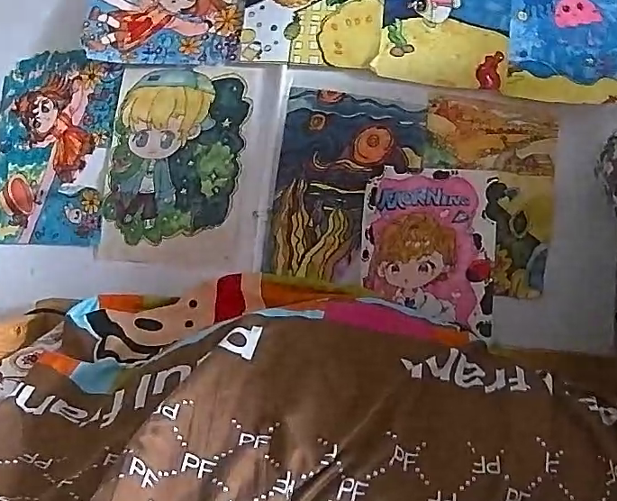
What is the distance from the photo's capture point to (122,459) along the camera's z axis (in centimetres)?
57.0

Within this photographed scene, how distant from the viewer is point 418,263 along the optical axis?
1.244 m

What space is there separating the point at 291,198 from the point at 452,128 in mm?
332

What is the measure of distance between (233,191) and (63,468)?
69.3cm

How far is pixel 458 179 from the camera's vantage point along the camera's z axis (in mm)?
1252

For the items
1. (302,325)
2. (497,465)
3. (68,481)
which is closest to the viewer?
(68,481)

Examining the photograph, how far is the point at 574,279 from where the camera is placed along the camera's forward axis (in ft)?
4.105

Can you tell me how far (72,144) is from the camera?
1.256 metres

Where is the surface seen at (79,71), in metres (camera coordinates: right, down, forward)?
(-0.460, -0.365, 1.260)

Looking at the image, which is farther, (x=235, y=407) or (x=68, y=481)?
(x=235, y=407)

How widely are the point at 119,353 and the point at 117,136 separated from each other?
453 millimetres

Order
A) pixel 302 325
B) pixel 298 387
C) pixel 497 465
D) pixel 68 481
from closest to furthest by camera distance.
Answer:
1. pixel 68 481
2. pixel 497 465
3. pixel 298 387
4. pixel 302 325

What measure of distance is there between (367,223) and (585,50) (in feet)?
1.892

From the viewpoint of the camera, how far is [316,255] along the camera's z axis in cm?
124.6

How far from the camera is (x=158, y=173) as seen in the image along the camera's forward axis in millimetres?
1254

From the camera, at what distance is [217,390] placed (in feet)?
2.430

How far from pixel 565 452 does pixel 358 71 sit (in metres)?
0.817

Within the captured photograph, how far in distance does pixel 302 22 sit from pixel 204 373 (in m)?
0.773

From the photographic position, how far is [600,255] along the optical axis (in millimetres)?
1252

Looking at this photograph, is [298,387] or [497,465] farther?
[298,387]

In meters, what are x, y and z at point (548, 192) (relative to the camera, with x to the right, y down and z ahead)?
(0.460, -0.123, 1.256)

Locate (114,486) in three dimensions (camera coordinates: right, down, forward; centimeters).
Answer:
(-16.7, 18.8, 52.3)

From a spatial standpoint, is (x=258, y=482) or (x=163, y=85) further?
(x=163, y=85)
